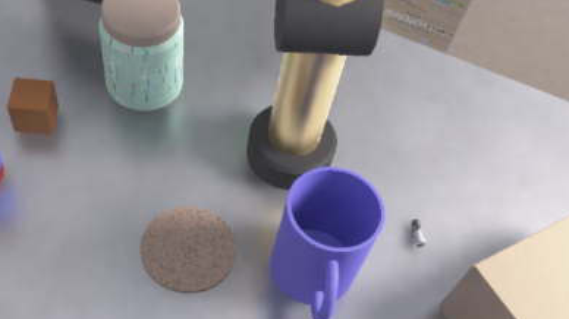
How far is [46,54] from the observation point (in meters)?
0.706

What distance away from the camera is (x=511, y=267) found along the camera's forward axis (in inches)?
21.39

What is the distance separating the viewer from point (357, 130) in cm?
70.6

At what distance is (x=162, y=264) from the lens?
0.584 m

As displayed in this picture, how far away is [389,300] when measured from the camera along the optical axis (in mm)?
600

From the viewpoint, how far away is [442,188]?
0.680 m
